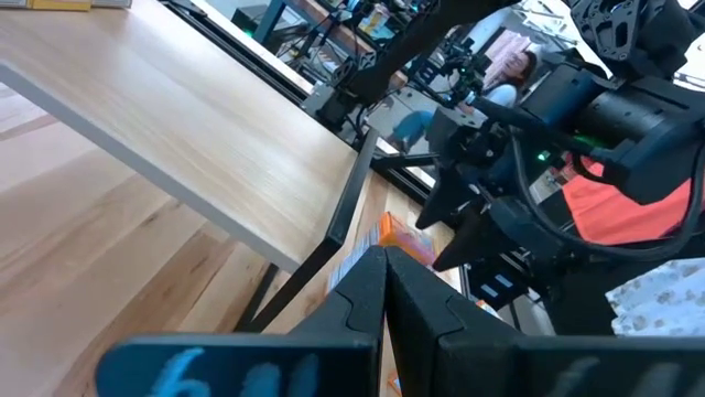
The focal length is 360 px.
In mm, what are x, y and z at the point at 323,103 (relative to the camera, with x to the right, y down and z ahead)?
(-67, -208, 755)

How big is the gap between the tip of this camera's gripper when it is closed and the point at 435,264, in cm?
24.8

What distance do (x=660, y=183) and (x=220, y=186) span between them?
0.30 meters

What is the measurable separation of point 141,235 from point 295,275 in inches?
7.85

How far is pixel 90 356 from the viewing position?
0.826 feet

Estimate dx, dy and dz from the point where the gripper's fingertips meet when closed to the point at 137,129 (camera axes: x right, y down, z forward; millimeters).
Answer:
(-145, -64, 109)

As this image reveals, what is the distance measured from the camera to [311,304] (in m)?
0.40

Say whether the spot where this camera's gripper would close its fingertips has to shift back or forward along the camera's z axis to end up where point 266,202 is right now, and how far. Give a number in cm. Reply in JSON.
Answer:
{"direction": "forward", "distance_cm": 13.7}

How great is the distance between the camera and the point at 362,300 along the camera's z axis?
6.9cm

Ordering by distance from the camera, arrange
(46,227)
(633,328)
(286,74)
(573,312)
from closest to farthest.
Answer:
(46,227) < (286,74) < (633,328) < (573,312)

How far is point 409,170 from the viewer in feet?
2.70

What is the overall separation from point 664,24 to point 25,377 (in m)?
0.50

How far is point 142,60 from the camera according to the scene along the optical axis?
0.27 metres

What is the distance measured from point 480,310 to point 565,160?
0.934 ft

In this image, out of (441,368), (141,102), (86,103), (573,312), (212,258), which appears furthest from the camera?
(573,312)

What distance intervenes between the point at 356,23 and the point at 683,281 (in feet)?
7.64

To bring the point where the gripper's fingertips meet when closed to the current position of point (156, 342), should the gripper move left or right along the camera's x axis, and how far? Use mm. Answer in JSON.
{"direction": "left", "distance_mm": 29}

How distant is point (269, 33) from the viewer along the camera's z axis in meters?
1.68

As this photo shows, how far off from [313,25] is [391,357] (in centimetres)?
155.6

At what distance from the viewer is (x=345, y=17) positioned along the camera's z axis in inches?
65.69

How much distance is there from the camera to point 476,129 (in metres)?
0.29

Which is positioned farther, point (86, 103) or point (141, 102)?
point (141, 102)

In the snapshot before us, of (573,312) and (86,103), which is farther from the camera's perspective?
(573,312)

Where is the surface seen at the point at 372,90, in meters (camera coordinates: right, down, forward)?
(0.033, -0.205, 0.662)

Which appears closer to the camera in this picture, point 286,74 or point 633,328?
point 286,74

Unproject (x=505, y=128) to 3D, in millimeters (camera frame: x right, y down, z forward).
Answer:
(129, -63, 306)

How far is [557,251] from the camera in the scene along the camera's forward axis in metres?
0.27
